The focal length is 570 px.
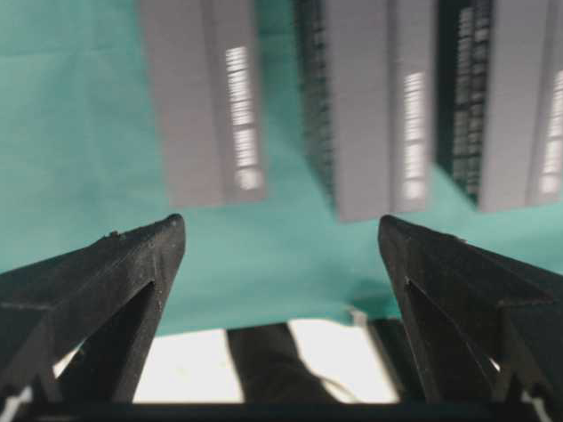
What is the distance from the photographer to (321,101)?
11.98 inches

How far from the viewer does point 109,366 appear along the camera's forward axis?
0.128m

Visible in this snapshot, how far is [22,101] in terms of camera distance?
0.334 m

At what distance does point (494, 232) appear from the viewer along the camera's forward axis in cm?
46.3

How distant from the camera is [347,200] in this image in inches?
12.49

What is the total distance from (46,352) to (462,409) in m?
0.068

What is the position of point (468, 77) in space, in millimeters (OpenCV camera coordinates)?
(106, -76, 322)

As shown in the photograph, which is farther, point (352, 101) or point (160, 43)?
point (352, 101)

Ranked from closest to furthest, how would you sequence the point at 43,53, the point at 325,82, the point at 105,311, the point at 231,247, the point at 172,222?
the point at 105,311
the point at 172,222
the point at 325,82
the point at 43,53
the point at 231,247

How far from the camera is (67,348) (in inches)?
3.83

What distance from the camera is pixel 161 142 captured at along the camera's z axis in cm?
27.8

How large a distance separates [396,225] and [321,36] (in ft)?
0.514

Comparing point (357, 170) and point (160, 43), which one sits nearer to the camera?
point (160, 43)

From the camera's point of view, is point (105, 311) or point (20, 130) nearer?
point (105, 311)

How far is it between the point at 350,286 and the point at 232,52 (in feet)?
0.816

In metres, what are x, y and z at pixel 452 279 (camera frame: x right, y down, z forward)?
(0.033, 0.013, 0.109)

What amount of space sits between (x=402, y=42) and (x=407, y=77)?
0.018 meters

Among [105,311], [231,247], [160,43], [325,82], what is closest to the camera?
[105,311]

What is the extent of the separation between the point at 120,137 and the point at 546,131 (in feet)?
0.832

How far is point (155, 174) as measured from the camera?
37.3 centimetres

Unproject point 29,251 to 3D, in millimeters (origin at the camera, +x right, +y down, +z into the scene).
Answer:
(-171, 28, 383)

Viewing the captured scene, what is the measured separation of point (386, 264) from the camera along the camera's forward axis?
159 millimetres

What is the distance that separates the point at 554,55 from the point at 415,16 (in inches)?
3.32
